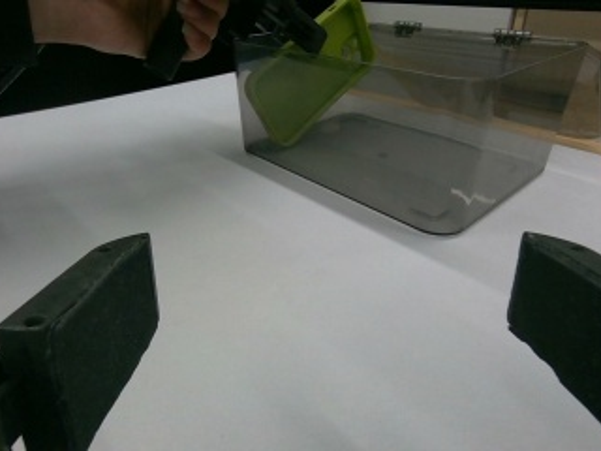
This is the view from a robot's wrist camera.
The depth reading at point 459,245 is 252 mm.
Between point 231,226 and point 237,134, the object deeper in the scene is point 237,134.
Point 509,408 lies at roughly 159 mm from the camera.
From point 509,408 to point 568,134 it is 345 mm.
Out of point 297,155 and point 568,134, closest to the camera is point 297,155.
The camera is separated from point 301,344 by 189 mm.
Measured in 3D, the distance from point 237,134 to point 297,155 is 128 mm.
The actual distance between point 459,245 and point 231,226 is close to 147 mm.
